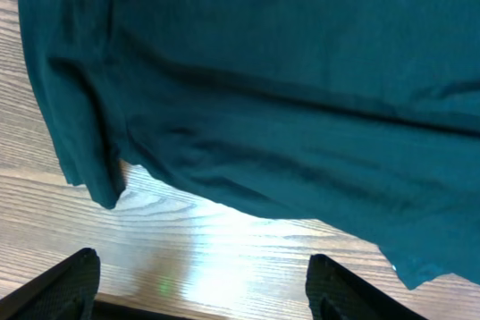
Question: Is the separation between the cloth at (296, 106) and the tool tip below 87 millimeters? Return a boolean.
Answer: False

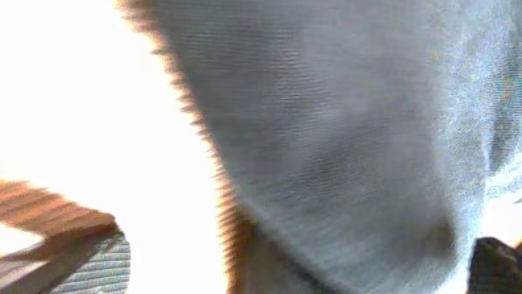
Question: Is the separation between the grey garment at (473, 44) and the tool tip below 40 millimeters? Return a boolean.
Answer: False

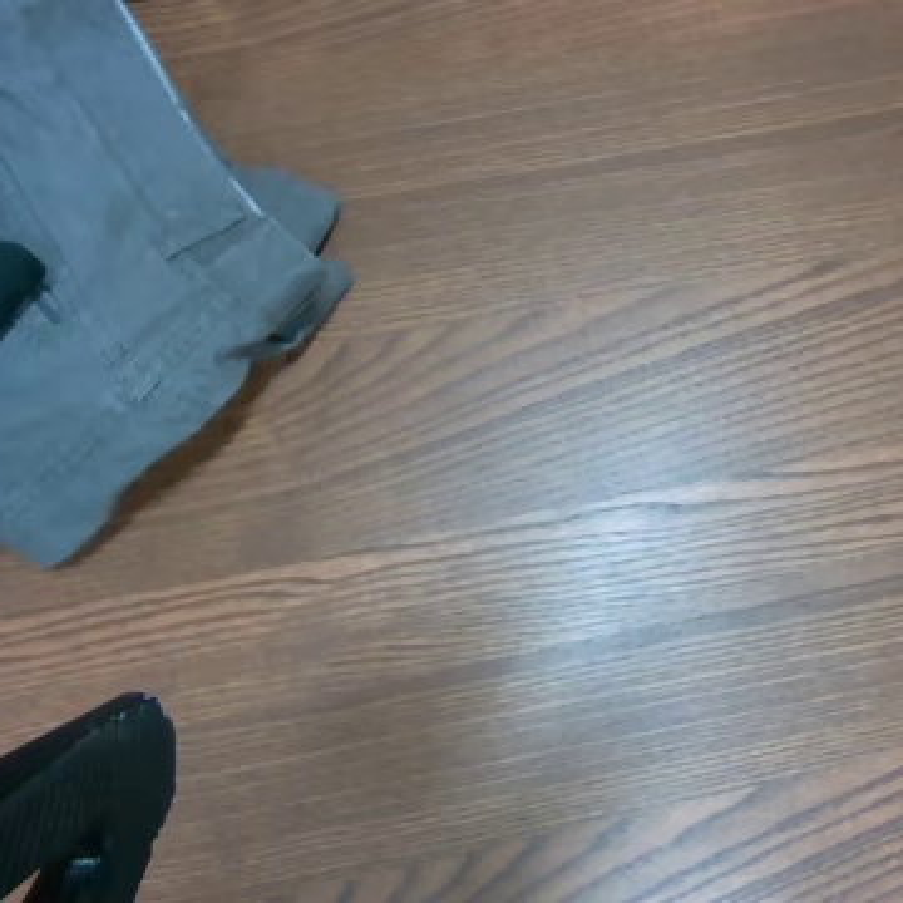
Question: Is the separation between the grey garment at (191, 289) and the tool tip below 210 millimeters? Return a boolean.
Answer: False

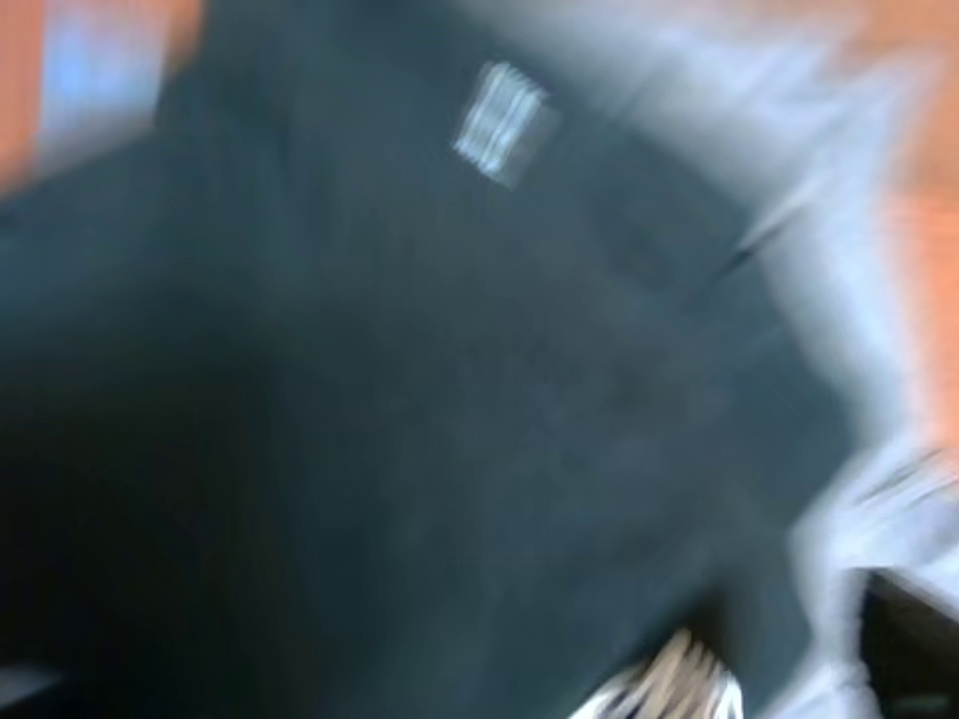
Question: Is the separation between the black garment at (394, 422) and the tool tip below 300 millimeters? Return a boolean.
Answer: True

